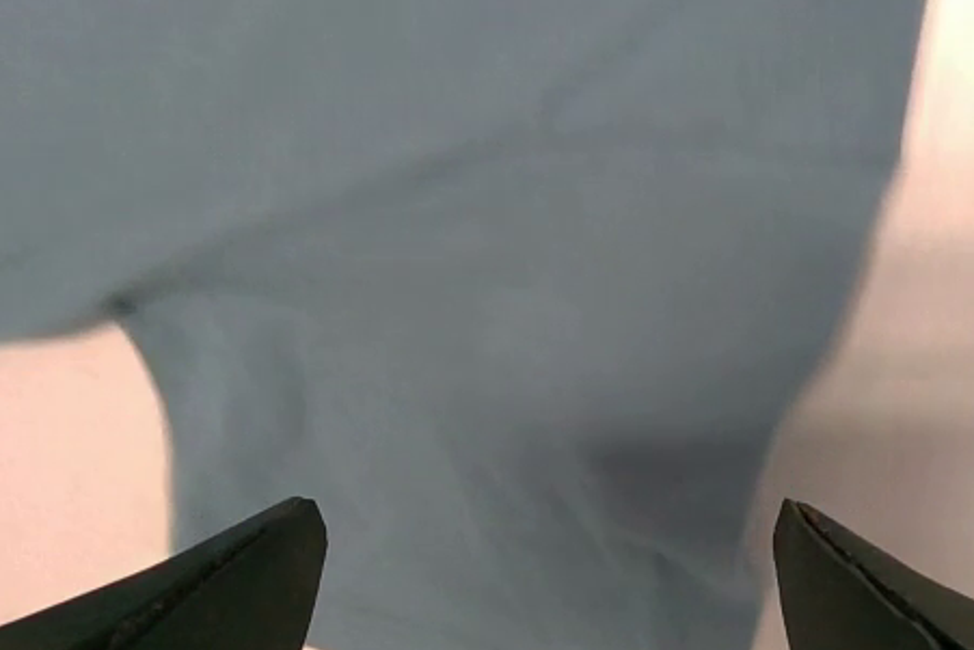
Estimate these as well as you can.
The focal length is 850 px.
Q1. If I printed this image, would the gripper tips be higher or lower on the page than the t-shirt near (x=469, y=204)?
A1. lower

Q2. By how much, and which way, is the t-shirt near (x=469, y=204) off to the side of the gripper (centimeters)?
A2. left: 2.4 centimeters

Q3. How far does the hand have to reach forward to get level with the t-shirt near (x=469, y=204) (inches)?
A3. about 4.0 inches

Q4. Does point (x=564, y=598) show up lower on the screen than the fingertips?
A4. yes

